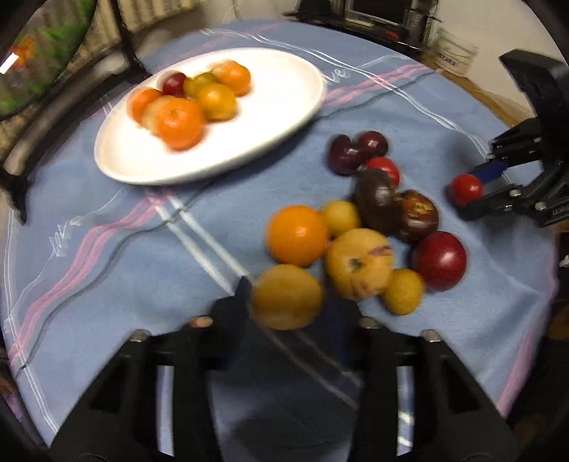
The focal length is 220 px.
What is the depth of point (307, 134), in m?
0.185
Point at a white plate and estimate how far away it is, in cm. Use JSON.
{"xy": [287, 93], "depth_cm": 20.7}
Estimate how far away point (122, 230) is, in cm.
13.6
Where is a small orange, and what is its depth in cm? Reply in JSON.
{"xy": [297, 236], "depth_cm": 11.4}
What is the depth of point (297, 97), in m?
0.198
